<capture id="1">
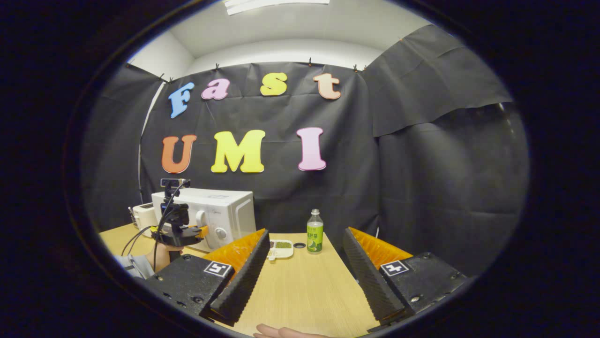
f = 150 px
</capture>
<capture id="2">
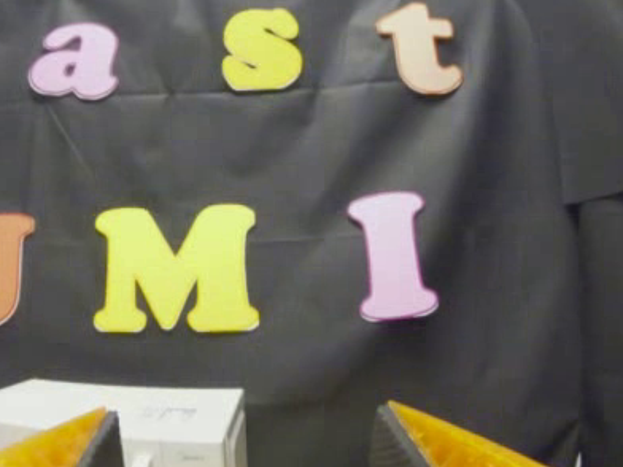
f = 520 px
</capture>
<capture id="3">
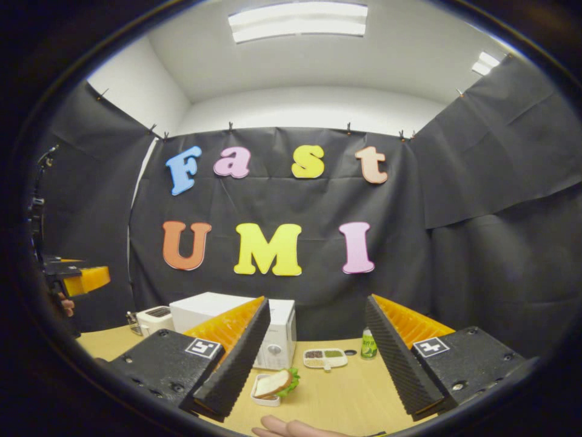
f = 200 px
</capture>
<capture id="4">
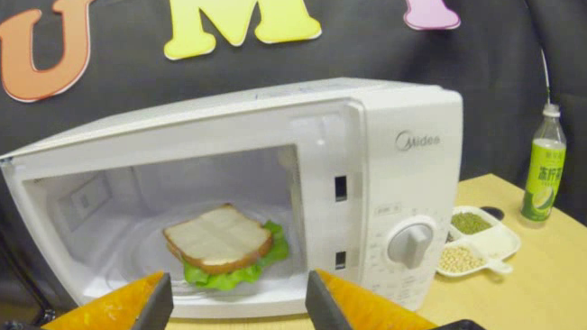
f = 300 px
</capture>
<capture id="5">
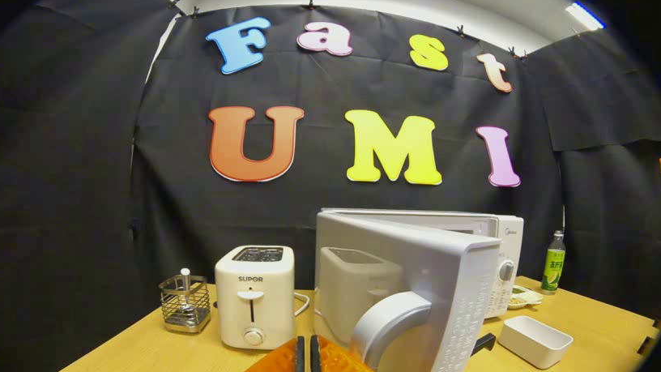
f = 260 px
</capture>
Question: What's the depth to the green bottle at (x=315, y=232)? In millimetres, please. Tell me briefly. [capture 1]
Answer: That's 508 millimeters.

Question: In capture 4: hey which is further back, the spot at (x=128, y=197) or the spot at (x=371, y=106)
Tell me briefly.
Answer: The spot at (x=128, y=197) is the more distant one.

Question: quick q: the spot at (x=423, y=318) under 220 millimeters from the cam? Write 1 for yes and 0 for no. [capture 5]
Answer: 1

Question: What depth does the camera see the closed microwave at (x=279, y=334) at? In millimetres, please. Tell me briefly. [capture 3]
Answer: Roughly 482 millimeters from the viewpoint.

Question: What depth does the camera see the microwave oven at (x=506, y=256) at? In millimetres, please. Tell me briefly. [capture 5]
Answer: About 396 millimeters from the camera.

